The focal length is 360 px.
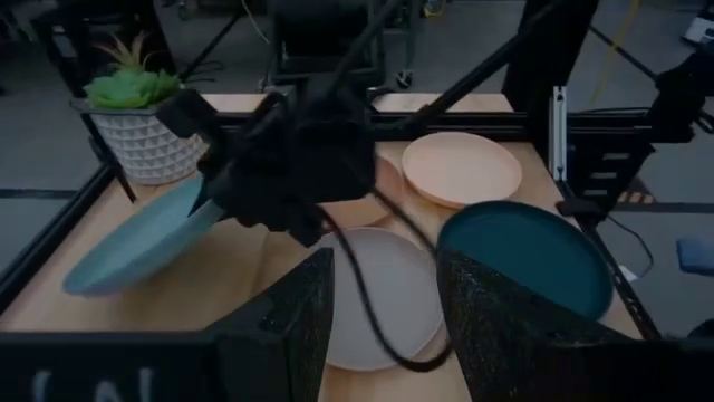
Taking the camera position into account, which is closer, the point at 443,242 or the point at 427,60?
the point at 443,242

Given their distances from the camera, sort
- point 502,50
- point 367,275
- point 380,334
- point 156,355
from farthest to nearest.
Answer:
point 502,50 > point 367,275 > point 380,334 > point 156,355

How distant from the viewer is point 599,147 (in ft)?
2.207

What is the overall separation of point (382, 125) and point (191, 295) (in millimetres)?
437

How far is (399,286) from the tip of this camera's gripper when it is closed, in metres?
0.347

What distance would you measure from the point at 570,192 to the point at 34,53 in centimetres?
482.5

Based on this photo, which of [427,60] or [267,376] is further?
[427,60]

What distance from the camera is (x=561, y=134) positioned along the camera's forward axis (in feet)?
1.991

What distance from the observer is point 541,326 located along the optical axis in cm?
6.2

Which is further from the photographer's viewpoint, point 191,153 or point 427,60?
point 427,60

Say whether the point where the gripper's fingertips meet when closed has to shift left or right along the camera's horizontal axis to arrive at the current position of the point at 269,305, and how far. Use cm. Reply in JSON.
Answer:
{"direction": "left", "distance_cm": 2.7}

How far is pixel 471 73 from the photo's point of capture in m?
0.600

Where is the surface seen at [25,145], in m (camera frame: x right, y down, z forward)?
(-2.195, -0.386, 2.347)

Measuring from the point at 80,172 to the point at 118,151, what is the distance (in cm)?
207.0

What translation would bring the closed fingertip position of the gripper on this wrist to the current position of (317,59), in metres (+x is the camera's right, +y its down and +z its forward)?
(-0.041, -0.127, 0.159)

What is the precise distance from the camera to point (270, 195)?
0.937 ft

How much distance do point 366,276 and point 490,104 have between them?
1.703ft

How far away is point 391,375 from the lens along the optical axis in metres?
0.365

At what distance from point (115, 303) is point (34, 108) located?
3277 millimetres

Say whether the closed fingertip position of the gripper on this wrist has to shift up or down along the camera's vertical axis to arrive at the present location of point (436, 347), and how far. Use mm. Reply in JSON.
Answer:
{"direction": "down", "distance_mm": 135}

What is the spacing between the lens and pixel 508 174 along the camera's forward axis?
58.8 cm

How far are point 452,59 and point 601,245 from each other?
3.014 m

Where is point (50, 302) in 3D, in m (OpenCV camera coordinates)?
(-0.365, 0.115, 0.423)

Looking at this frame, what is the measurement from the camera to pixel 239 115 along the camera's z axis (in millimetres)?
724

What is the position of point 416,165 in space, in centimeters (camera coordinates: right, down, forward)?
(9.6, -6.5, 60.6)

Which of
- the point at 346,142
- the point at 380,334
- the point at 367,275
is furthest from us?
the point at 367,275

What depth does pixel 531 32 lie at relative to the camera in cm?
55.1
